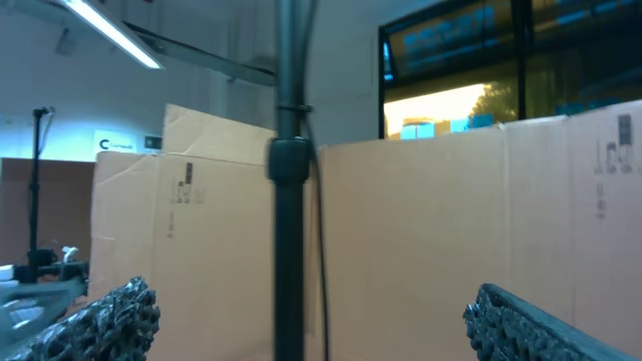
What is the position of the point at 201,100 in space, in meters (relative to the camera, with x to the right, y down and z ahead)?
(-1.803, -1.208, 5.012)

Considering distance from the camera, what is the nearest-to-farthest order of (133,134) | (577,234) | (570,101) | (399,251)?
(577,234) → (399,251) → (570,101) → (133,134)

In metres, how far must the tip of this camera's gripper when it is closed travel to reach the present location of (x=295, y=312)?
0.13

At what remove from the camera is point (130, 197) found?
0.89 meters

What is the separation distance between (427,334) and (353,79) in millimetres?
3347

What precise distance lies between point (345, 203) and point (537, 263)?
629 mm

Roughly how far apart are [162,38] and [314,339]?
12.520 feet

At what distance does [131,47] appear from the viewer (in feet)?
10.41

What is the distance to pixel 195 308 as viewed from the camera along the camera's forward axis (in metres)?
1.00

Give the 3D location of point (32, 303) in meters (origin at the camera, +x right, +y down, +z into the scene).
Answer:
(-0.286, 0.124, 0.323)

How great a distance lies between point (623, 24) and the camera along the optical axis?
2382 mm

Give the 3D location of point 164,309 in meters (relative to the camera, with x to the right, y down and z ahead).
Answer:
(-0.444, 0.376, 0.933)

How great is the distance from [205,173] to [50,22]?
4.23 m

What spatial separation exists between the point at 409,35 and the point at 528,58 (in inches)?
49.61

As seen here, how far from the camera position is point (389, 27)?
12.530ft

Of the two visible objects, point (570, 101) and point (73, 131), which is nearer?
point (570, 101)

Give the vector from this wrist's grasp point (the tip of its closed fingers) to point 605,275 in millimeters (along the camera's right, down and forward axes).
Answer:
(624, 174, 605)

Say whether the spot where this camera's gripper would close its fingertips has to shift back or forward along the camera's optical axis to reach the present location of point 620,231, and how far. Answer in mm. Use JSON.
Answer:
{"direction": "forward", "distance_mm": 594}

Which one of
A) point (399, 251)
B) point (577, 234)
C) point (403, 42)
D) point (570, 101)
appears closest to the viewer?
point (577, 234)

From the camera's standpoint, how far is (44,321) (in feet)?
0.99

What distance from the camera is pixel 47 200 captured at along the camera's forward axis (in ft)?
6.87

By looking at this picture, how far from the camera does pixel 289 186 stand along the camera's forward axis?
214 mm

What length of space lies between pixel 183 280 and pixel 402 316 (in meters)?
0.69

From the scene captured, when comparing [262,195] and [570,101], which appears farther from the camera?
[570,101]

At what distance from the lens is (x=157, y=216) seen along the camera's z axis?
0.94 metres

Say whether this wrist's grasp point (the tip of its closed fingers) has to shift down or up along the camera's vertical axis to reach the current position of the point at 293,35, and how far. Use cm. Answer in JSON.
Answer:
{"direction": "up", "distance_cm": 13.3}
